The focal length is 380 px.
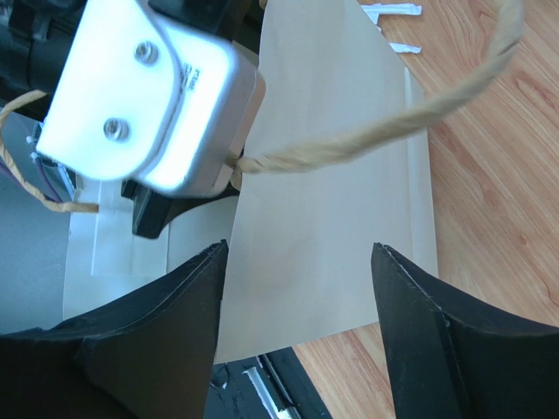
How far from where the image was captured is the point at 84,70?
9.2 cm

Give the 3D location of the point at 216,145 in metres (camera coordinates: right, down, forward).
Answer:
(-0.016, -0.017, 0.098)

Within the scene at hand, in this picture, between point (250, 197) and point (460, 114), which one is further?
point (460, 114)

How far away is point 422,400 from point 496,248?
1.089 feet

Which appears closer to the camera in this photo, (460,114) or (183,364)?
(183,364)

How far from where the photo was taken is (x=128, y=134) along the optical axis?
9.0cm

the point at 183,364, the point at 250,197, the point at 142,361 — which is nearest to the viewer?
the point at 142,361

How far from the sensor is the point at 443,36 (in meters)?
0.403

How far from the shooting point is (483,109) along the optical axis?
381mm

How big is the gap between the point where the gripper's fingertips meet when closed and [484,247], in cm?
29.4

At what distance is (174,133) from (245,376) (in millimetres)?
390

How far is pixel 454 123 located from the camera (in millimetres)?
388

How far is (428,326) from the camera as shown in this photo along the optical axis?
8.0cm

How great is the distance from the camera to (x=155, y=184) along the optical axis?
9.5 centimetres

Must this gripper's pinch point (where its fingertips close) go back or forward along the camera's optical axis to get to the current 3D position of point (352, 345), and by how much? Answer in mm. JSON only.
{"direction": "forward", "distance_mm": 244}

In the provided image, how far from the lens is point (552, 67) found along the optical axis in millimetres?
365

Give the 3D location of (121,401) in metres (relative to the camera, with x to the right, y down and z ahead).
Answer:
(-0.027, 0.033, 0.067)

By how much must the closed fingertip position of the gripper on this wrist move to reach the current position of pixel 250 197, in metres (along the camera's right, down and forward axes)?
(-0.020, -0.021, 0.006)

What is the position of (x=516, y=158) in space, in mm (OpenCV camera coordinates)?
(241, -52, 365)

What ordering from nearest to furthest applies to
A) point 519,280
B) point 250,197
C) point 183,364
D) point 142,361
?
point 142,361 → point 183,364 → point 250,197 → point 519,280

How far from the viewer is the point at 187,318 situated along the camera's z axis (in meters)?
0.099

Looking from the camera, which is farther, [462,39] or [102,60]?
[462,39]

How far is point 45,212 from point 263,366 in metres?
0.371

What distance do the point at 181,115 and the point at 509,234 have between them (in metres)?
0.372

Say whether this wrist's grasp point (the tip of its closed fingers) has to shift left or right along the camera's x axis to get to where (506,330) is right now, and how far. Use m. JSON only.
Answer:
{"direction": "right", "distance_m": 0.030}

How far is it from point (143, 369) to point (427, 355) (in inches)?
2.34

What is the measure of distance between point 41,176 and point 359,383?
49.6 cm
